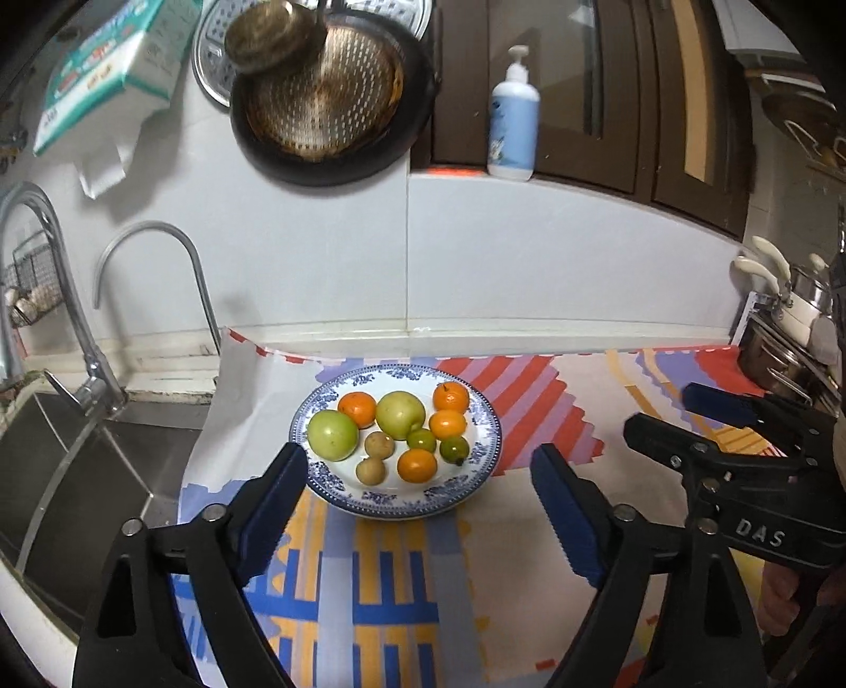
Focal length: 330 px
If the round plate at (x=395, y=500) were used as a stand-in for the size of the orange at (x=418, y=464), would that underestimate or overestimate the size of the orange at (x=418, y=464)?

Overestimate.

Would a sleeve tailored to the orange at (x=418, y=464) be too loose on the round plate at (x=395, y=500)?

No.

